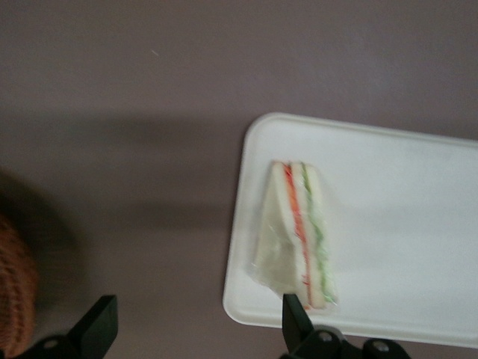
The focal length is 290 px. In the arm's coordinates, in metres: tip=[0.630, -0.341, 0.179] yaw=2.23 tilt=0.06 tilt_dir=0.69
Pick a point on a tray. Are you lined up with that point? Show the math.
Tray: at (388, 225)
Spot straight below the gripper: (229, 194)
Offset right in the image ~ 0.191 m
Offset up in the image ~ -0.042 m
Image right, in the arm's axes = (cos(yaw), sin(yaw)) = (cos(2.23), sin(2.23)) = (-0.612, 0.790)
Image up, in the arm's axes = (-sin(yaw), cos(yaw)) = (-0.790, -0.612)
Move = offset right * image right + offset up * image up = 0.191 * (-0.612, 0.790) + (-0.042) * (-0.790, -0.612) = (-0.084, 0.177) m
New position = tip + move = (0.630, -0.341) + (-0.084, 0.177) = (0.546, -0.164) m
Distance to move = sqrt((-0.084)**2 + 0.177**2) = 0.196 m
Lined up (within 0.02 m)? 0.196 >= 0.02, so no
